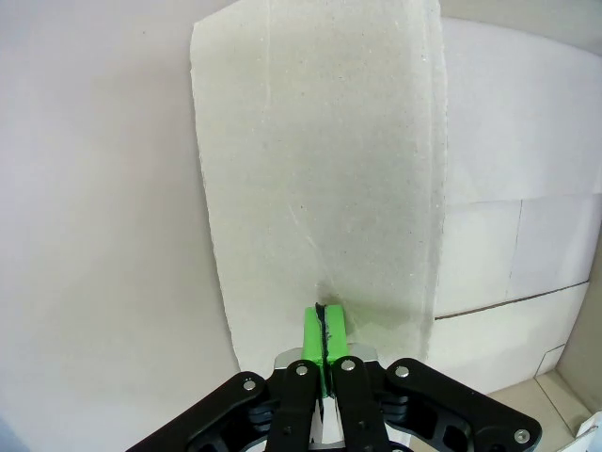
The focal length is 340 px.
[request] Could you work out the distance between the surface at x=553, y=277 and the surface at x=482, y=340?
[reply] 0.091 metres
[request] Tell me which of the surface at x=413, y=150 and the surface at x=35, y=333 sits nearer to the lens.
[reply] the surface at x=413, y=150
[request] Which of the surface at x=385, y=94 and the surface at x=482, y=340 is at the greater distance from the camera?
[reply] the surface at x=482, y=340
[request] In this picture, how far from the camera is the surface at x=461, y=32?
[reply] 0.175 metres
